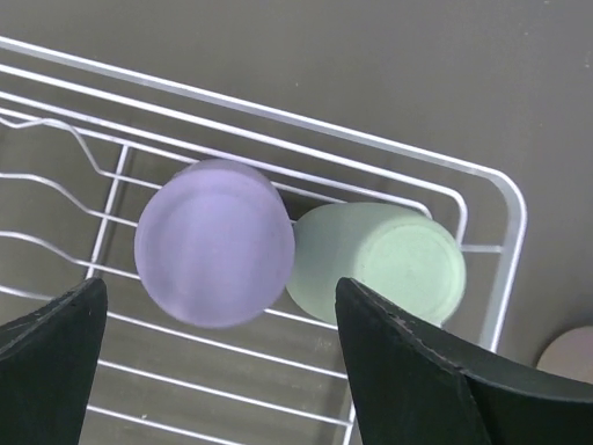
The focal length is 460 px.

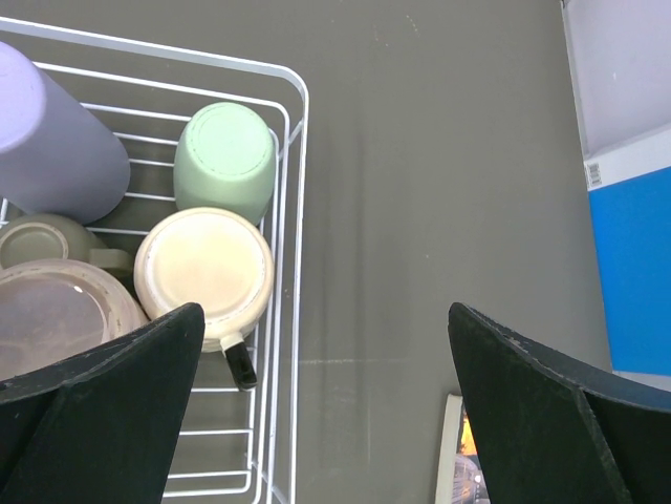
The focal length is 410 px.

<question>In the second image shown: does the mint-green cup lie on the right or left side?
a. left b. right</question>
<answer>a</answer>
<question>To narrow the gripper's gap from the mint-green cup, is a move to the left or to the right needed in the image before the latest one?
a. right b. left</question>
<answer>a</answer>
